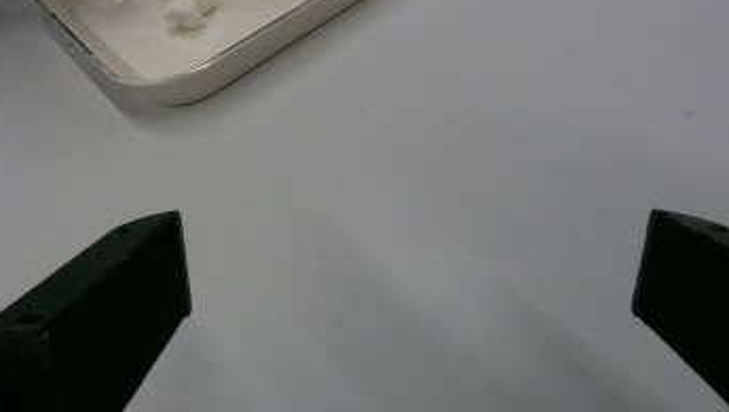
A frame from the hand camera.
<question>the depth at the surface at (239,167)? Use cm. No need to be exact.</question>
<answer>17 centimeters</answer>
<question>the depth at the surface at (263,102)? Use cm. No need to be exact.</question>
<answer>19 centimeters</answer>
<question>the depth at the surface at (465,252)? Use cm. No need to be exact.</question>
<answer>14 centimeters</answer>
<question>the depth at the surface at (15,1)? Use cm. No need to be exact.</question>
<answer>27 centimeters</answer>
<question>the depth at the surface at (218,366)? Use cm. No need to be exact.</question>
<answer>13 centimeters</answer>
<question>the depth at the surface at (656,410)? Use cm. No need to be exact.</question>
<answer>11 centimeters</answer>
